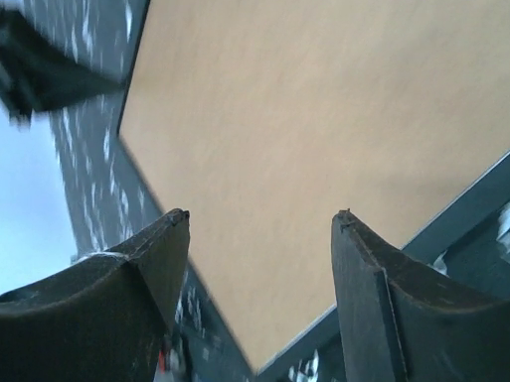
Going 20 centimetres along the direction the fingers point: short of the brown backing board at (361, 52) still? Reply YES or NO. NO.
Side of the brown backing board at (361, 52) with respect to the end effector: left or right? Right.
